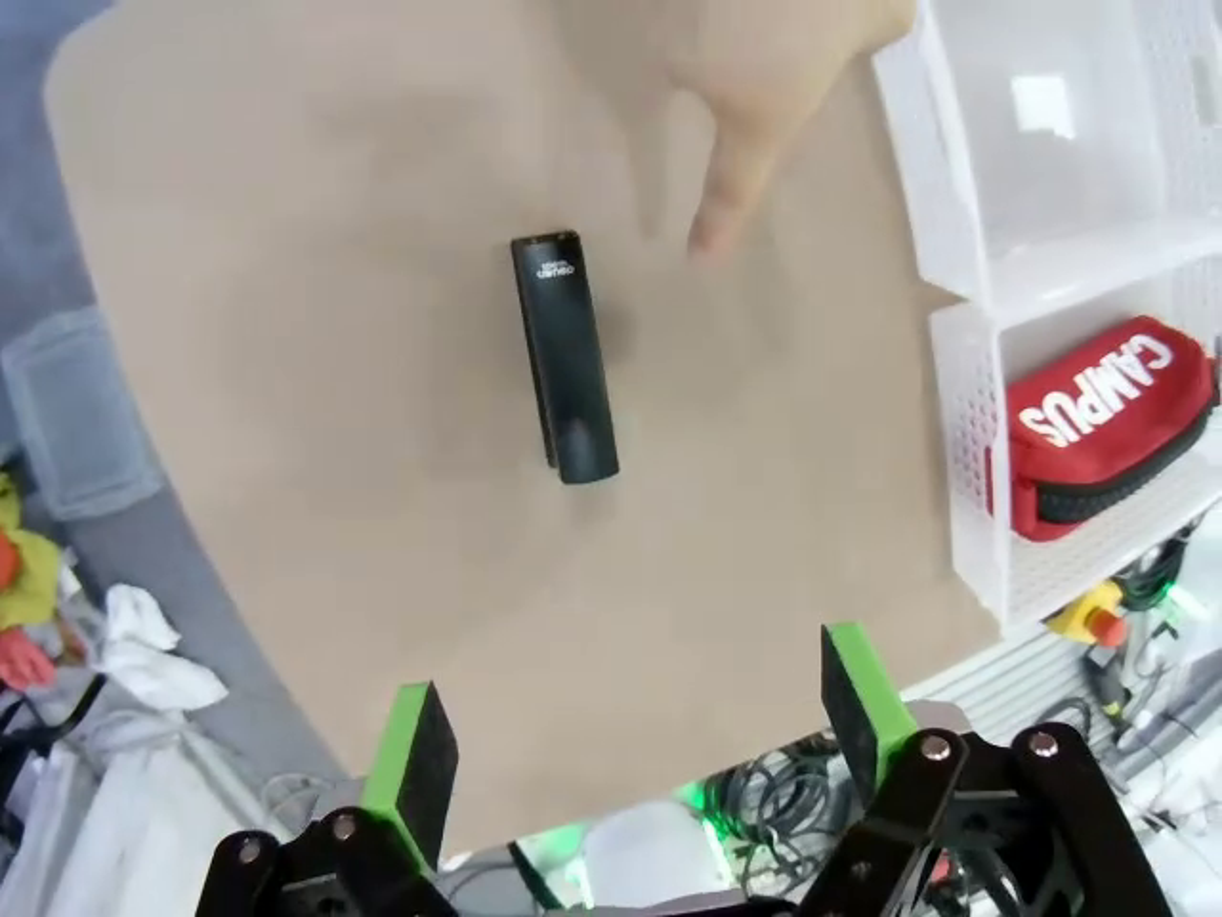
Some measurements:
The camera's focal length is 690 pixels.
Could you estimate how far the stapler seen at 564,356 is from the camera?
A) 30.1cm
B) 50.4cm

A

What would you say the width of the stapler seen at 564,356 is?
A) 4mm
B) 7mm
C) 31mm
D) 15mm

C

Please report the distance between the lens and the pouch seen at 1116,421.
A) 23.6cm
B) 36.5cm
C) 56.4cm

B

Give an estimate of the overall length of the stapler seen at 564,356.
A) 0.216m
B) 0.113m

B

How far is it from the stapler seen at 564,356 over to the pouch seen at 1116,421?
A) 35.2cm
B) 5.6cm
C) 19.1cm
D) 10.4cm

A

